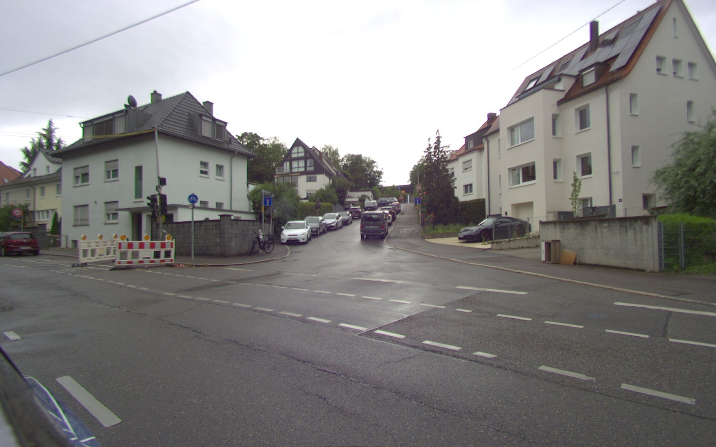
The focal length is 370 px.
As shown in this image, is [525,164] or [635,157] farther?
[525,164]

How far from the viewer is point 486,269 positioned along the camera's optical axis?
11.3m

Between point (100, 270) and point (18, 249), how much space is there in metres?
12.9

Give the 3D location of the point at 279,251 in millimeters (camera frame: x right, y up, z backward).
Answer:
(-4086, -1620, -20922)

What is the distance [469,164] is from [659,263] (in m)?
36.6

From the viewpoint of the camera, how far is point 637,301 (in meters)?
6.63

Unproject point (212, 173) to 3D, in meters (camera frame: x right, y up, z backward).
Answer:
(-10.61, 3.62, -28.17)

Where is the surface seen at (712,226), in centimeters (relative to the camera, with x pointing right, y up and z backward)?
(1015, -12, -1048)

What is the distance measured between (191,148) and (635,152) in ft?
94.0

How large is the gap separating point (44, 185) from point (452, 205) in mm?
46343

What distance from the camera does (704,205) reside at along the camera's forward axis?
1203 centimetres

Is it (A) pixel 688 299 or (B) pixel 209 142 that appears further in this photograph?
(B) pixel 209 142

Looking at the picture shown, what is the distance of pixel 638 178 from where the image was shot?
21511 millimetres

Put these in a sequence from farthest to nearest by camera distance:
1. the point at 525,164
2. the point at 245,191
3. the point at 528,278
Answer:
the point at 245,191
the point at 525,164
the point at 528,278

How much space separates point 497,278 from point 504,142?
21.9 m

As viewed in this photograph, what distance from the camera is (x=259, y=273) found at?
12.6 meters

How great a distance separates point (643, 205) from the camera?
2150 cm

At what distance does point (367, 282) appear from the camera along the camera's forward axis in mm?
9778

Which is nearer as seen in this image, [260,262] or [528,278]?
[528,278]

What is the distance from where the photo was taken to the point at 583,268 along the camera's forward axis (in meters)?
11.5

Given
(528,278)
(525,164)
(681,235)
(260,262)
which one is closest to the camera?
(528,278)

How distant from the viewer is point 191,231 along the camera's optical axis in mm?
18692

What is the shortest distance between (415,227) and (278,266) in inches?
959
